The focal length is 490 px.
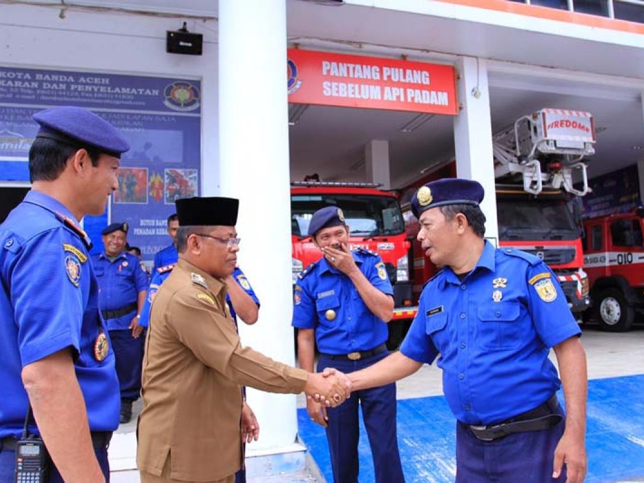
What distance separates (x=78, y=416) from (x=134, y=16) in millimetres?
5799

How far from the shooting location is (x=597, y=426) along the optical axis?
12.6 ft

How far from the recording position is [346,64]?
6.70 metres

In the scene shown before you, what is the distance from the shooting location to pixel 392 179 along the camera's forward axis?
46.5 ft

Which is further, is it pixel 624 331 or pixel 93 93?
pixel 624 331

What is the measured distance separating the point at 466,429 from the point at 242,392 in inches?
37.1

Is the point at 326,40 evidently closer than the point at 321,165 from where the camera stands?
Yes

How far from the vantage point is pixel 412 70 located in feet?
22.9

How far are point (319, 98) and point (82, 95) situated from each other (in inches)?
111

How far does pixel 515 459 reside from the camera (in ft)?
5.45

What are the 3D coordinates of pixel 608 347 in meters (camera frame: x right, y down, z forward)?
(4.45, 1.65, 7.53)

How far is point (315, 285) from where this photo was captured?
2922 mm

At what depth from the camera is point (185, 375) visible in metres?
1.73

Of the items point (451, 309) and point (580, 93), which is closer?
point (451, 309)

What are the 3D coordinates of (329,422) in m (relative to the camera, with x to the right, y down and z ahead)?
(0.04, 0.97, 2.66)

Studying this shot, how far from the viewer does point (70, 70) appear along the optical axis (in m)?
5.74

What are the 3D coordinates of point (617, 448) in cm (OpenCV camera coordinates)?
(208, 146, 342)

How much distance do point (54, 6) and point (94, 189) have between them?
5465 mm

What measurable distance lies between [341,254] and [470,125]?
16.7 ft

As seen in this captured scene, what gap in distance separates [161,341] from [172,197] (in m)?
4.37

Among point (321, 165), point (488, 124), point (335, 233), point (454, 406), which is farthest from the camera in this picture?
point (321, 165)

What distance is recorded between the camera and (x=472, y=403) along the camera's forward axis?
173cm

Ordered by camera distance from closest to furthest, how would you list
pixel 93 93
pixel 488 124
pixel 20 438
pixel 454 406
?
pixel 20 438 < pixel 454 406 < pixel 93 93 < pixel 488 124
